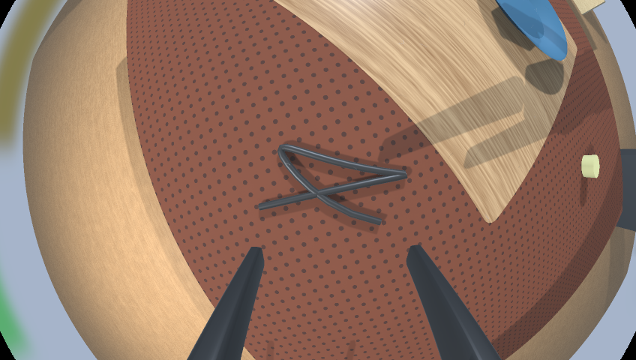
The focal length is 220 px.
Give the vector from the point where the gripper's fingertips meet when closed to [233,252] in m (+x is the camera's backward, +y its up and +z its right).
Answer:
(-0.068, -0.024, -0.078)

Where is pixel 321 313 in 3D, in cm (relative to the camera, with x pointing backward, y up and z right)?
(-16.4, -11.4, 0.3)

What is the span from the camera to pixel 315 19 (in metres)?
0.148

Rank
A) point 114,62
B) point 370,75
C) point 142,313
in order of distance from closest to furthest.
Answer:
point 370,75
point 114,62
point 142,313

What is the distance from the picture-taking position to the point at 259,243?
0.532ft

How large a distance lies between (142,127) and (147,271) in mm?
1270

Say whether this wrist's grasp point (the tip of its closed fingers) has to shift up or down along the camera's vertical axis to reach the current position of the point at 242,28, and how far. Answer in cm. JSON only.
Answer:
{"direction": "up", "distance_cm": 16.7}

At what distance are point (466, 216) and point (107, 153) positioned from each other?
5.319 feet

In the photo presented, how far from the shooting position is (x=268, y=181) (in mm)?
159

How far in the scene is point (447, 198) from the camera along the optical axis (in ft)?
0.500

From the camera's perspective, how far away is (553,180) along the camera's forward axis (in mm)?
143

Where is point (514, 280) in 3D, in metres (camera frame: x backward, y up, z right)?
(-0.153, -0.109, 0.214)

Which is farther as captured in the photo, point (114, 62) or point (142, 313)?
point (142, 313)

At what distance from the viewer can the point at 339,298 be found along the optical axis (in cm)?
16.2

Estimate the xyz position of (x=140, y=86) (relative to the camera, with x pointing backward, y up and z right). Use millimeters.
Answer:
(-160, 97, -184)

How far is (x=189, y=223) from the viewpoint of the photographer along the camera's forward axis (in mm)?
165

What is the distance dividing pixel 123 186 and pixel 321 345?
4.412ft

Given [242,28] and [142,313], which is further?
[142,313]

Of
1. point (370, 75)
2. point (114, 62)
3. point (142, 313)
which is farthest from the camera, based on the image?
point (142, 313)

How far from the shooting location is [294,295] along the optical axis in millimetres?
164

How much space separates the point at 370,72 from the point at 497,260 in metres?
0.210

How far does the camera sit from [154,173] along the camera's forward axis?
0.539 ft

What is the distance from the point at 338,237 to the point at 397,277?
62mm

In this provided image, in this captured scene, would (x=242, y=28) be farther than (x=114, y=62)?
No

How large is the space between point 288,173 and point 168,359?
77.67 inches

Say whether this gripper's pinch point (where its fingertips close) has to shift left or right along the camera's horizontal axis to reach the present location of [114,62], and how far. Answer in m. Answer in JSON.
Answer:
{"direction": "left", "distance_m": 1.389}

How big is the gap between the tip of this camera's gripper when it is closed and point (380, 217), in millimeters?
71
